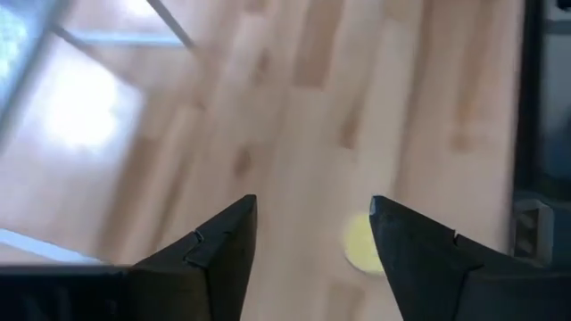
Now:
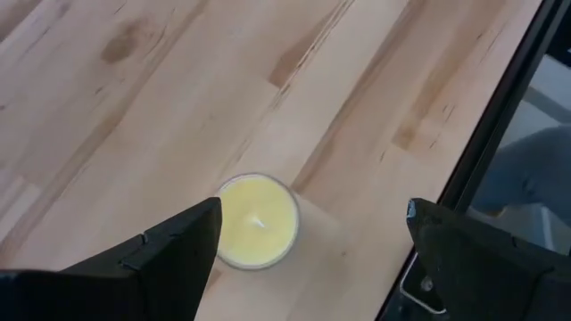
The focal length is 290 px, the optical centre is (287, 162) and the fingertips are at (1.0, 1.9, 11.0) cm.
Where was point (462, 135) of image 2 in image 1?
[503, 121]
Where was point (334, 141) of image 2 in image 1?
[405, 166]
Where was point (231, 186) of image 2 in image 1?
[349, 225]
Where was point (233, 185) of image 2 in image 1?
[348, 225]
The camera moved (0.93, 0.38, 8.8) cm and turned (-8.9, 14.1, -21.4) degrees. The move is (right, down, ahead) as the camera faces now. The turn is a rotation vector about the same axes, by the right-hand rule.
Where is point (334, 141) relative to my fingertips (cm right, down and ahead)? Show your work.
Same point in image 1: (405, 166)
Lens distortion: small
Without the rotation = (405, 166) rotated by (8.9, -14.1, 21.4) degrees = (329, 150)
Shift in y = 150 − 141 = 9 px, too small to triangulate
Depth ≈ 21.0 cm
Right of the camera = (x − centre x) × depth ÷ focal length = (334 − 287) × 21.0 ÷ 290 = 3.4 cm
Down from the camera = (y − centre y) × depth ÷ focal length = (141 − 162) × 21.0 ÷ 290 = -1.5 cm
Offset = (right, down, depth) − fingertips = (3.4, -1.5, 21.0) − (1.0, 1.9, 11.0) = (2.4, -3.4, 10.0) cm
If I closed now, would that point be between the fingertips? no
